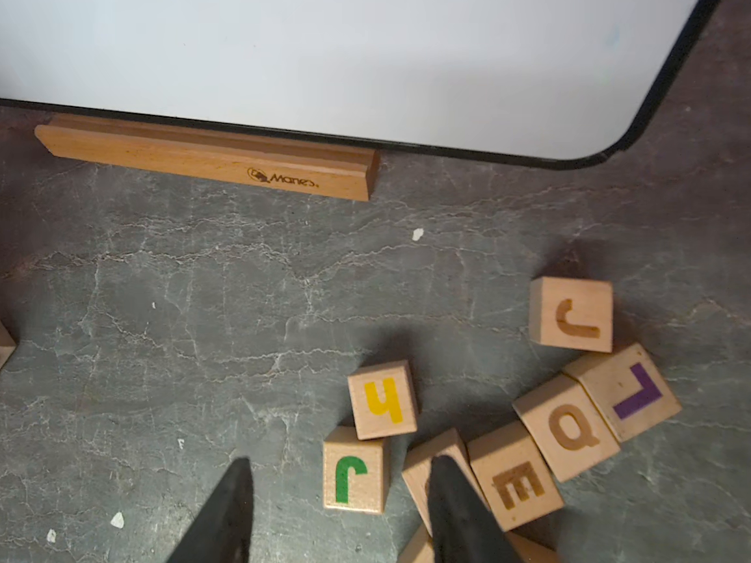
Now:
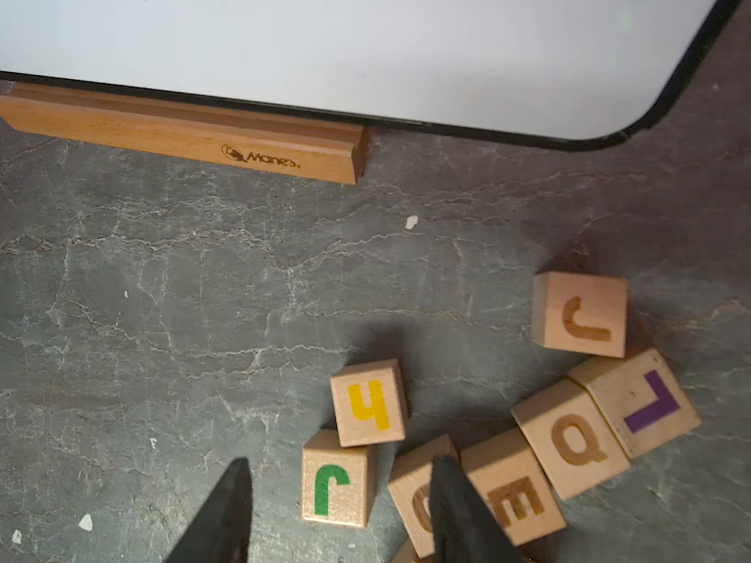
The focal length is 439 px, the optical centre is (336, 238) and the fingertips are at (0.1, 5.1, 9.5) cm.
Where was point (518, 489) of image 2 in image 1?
[520, 473]
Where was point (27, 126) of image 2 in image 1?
[66, 152]
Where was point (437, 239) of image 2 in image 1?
[442, 249]
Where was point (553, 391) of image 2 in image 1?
[550, 385]
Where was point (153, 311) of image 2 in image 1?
[179, 321]
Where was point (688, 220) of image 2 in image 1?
[667, 228]
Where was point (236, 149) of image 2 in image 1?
[260, 172]
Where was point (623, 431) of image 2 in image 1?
[613, 418]
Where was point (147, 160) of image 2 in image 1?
[172, 181]
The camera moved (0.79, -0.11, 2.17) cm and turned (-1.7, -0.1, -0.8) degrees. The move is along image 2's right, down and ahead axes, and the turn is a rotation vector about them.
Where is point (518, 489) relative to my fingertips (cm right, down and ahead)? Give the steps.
Match in image 1: (520, 473)
Lens distortion: small
With the camera's turn undone = (520, 473) rotated by (1.7, 0.1, 0.8) degrees = (515, 459)
Shift in y = 459 - 489 = -30 px
Pixels from centre = 459 - 238 = 221 px
Depth = (focal length · move down - pixels from centre · move ahead) / shift = (439 · (-0.11) - 221 · 2.17) / (-30) = (-48.29 - 479.57) / (-30) = -527.86 / (-30) = 17.6 cm
Right of the camera ≈ 7.3 cm
Down from the camera ≈ 9.4 cm
From the fingertips = (right, down, depth) - fingertips = (7.3, 9.4, 17.6) - (0.1, 5.1, 9.5) = (7.2, 4.3, 8.1) cm
Would closing now pinch that exact spot? no
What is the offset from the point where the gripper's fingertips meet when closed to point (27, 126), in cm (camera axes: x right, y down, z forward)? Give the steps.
Match in image 1: (66, 152)
Lens distortion: small
With the camera's turn undone = (66, 152) rotated by (1.7, 0.1, 0.8) degrees = (67, 135)
Shift in x = 67 - 27 = 40 px
Pixels from centre = 67 - 336 = -269 px
Depth = (focal length · move right - pixels from centre · move ahead) / shift = (439 · 0.79 - (-269) · 2.17) / 40 = (346.81 - (-583.73)) / 40 = 930.54 / 40 = 23.3 cm
Right of the camera ≈ -16.5 cm
Down from the camera ≈ -5.5 cm
From the fingertips = (right, down, depth) - fingertips = (-16.5, -5.5, 23.3) - (0.1, 5.1, 9.5) = (-16.6, -10.6, 13.8) cm
Would closing now pinch that exact spot? no
